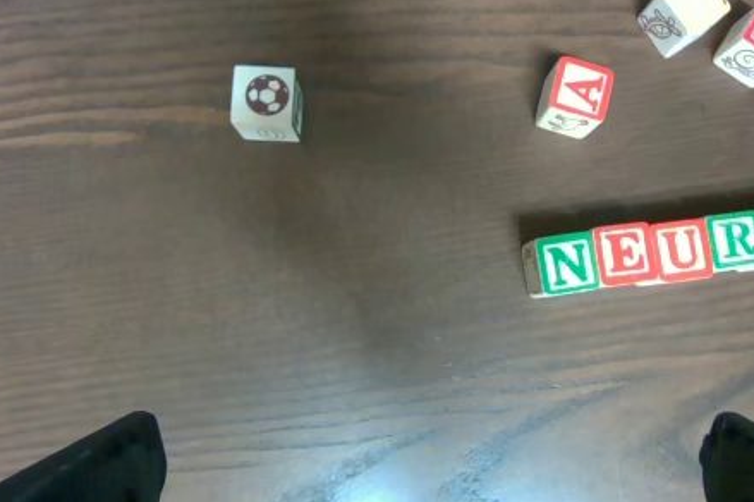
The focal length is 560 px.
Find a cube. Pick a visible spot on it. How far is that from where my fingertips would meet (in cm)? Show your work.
Where the fingertips would meet: pixel (424, 445), depth ≈ 9.5 cm
Cube: pixel (265, 109), depth ≈ 27.3 cm
Forward = object depth - fingertip depth = 27.3 - 9.5 = 17.8 cm
Right of the fingertips ≈ -8.0 cm
Down from the fingertips ≈ -10.2 cm
Total distance = sqrt(forward^2 + right^2 + down^2) = sqrt(17.8^2 + (-8.0)^2 + (-10.2)^2) = 22.0 cm
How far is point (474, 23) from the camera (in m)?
0.319
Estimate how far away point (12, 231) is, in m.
0.287
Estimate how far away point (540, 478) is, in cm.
29.2
